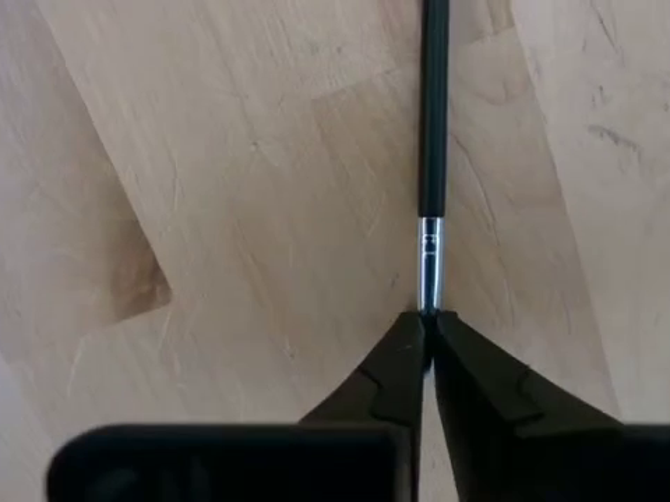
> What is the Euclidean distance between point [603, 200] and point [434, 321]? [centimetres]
4.1
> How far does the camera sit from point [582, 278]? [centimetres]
8.7
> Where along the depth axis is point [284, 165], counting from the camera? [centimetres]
8.6
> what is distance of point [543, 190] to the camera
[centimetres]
8.4
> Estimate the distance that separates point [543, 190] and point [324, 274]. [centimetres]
4.6
